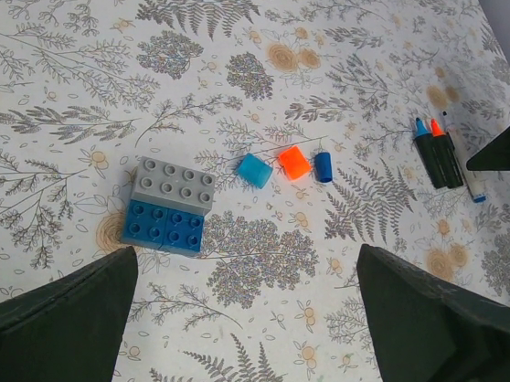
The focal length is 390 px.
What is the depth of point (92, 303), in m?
0.109
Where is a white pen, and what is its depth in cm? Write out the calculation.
Location: (472, 176)
Edges: (445, 111), (483, 200)
Size in the image = √((483 - 445)² + (200 - 111)²) = 97 px
Actual size ≈ 14.1 cm
Distance from the camera = focal length × actual size / size in the image = 390 × 14.1 / 97 = 56.7 cm
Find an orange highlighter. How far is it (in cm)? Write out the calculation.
Location: (442, 143)
Edges: (437, 122), (454, 187)
Size in the image = √((454 - 437)² + (187 - 122)²) = 67 px
Actual size ≈ 9.4 cm
Distance from the camera = focal length × actual size / size in the image = 390 × 9.4 / 67 = 54.7 cm
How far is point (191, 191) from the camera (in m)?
0.317
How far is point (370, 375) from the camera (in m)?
0.381
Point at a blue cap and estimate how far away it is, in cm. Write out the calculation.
Location: (324, 156)
Edges: (321, 153), (325, 182)
Size in the image = √((325 - 321)² + (182 - 153)²) = 29 px
Actual size ≈ 3.3 cm
Distance from the camera = focal length × actual size / size in the image = 390 × 3.3 / 29 = 44.4 cm
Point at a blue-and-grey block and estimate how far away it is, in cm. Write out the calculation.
Location: (174, 187)
Edges: (135, 177), (212, 197)
Size in the image = √((212 - 135)² + (197 - 177)²) = 80 px
Actual size ≈ 6.3 cm
Distance from the camera = focal length × actual size / size in the image = 390 × 6.3 / 80 = 30.7 cm
